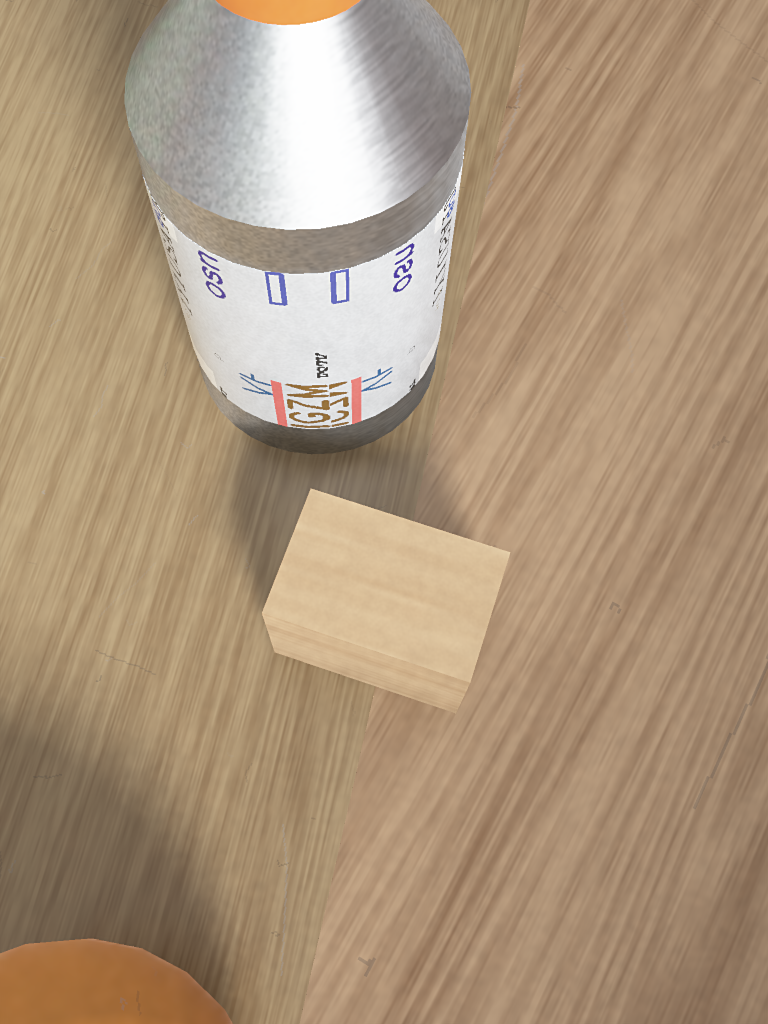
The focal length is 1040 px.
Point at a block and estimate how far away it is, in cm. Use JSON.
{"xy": [384, 600], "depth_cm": 21.7}
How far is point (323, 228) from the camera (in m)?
0.180
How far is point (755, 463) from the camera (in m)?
0.269
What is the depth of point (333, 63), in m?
0.166
